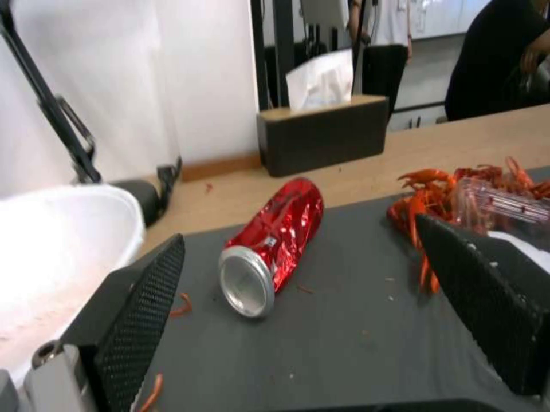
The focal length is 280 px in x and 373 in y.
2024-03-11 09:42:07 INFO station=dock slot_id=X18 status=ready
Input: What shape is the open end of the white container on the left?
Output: Its rim is rounded.
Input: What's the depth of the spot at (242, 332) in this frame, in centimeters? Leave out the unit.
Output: 24
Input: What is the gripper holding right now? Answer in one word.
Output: Nothing
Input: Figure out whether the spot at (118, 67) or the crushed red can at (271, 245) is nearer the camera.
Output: crushed red can at (271, 245)
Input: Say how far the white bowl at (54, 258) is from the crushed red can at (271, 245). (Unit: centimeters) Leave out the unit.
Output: 21
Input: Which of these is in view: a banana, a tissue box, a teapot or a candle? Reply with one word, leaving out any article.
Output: tissue box
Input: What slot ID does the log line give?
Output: The slot ID is X18.
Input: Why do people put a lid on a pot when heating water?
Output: A lid keeps the heat in, so the water boils sooner.
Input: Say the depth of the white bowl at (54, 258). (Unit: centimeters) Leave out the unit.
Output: 27
